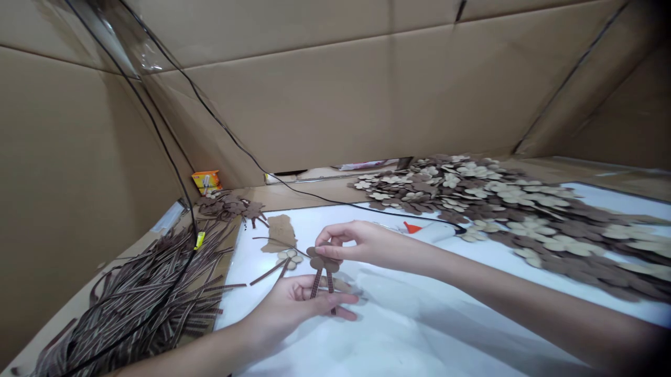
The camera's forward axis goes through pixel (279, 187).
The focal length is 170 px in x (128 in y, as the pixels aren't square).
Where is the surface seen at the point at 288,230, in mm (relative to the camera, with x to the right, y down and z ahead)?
(20, 126, 364)

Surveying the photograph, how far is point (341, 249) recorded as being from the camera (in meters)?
0.19

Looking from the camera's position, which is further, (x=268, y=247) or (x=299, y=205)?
(x=299, y=205)

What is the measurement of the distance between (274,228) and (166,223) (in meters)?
0.30

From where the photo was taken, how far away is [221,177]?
58.1 centimetres

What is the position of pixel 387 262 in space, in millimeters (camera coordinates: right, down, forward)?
(106, 96, 162)

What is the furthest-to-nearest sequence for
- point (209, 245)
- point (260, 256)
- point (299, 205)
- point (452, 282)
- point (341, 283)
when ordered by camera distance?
point (299, 205) > point (209, 245) > point (260, 256) > point (341, 283) > point (452, 282)

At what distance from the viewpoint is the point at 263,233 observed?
371 millimetres

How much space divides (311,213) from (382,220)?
15.4cm

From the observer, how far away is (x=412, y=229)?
30.9 centimetres

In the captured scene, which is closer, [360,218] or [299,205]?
[360,218]

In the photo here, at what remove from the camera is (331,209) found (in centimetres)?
41.8

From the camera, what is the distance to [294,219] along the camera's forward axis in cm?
40.2

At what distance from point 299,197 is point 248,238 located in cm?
20.7

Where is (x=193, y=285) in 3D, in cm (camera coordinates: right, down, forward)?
(-14.0, 21.2, 27.0)

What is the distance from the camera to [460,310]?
20.2 cm

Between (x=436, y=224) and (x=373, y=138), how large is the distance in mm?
339

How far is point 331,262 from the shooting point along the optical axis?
20.6cm

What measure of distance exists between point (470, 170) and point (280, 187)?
49.5 centimetres

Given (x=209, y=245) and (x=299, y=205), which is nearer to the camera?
(x=209, y=245)

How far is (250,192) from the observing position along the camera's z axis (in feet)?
1.84

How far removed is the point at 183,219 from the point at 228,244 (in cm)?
20.5

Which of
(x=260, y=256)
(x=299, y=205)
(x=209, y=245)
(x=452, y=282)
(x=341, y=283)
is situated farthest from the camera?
(x=299, y=205)
